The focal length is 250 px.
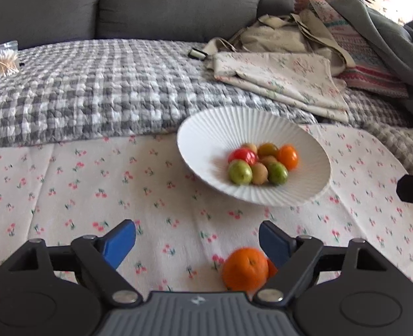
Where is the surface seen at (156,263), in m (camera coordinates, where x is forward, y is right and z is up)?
(0.222, -0.048, -0.093)

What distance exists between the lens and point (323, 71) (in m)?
0.55

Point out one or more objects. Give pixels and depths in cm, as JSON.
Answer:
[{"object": "white ribbed bowl", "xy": [201, 139], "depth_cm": 34.8}, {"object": "checked blanket", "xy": [85, 92], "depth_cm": 36.0}, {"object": "cherry-print cloth", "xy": [68, 181], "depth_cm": 28.7}, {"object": "orange", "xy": [244, 269], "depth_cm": 19.8}]

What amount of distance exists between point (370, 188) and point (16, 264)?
0.44 m

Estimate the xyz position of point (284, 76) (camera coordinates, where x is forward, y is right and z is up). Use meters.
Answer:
(0.547, 0.190, 0.221)

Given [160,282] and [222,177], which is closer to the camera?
[160,282]

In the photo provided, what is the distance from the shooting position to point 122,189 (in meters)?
0.29

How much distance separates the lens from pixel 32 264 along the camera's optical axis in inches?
2.84

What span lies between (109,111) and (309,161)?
31.2 centimetres

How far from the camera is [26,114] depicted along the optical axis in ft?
1.04

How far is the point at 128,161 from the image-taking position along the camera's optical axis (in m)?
0.33

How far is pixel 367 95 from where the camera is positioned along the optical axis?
573 mm

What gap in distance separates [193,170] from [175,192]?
42mm

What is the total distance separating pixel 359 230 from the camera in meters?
0.28

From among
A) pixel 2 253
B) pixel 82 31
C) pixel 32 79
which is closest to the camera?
pixel 2 253

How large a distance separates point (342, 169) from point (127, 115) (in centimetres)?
36.6

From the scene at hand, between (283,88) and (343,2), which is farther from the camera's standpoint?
(343,2)

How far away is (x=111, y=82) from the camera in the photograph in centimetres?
38.5
